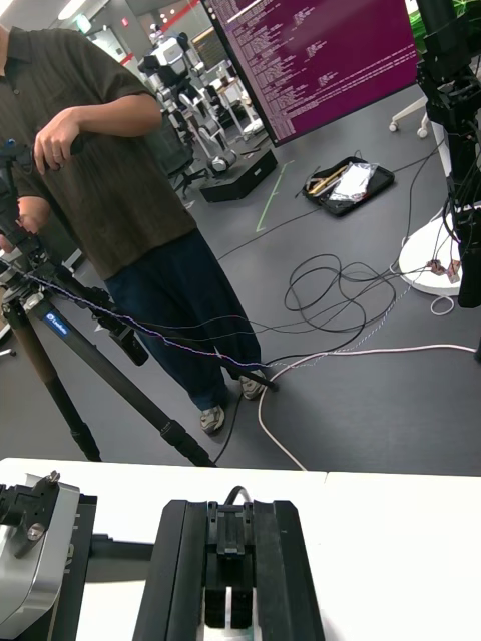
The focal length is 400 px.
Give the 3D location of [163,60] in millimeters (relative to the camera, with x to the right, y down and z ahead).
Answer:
(-633, -2330, 3476)

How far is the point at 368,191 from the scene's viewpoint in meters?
2.477

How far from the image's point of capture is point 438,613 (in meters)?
0.338

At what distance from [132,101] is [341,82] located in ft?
2.443

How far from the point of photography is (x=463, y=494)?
0.393 meters

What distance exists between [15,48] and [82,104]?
0.224 metres

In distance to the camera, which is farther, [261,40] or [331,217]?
[331,217]

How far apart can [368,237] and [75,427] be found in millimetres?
1786

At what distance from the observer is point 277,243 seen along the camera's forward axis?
2.727 m

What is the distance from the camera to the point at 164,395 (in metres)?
2.188

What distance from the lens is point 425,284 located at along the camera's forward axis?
1.661m

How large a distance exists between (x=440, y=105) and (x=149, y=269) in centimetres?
105.1

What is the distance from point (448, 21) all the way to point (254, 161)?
354.0cm

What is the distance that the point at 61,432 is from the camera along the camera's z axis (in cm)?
246.6

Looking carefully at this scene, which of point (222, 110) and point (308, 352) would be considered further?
point (222, 110)

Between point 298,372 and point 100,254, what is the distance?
0.949 metres

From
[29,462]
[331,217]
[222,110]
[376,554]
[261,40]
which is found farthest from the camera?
[222,110]

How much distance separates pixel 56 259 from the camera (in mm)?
835

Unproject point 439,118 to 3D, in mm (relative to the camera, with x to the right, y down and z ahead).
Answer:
(258, -257, 492)

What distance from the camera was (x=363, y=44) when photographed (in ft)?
4.041

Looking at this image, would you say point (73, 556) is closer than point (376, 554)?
Yes

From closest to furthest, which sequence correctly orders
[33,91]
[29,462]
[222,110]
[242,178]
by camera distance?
[29,462], [33,91], [242,178], [222,110]

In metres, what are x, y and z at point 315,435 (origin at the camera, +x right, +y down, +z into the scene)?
(0.296, 0.420, 1.453)
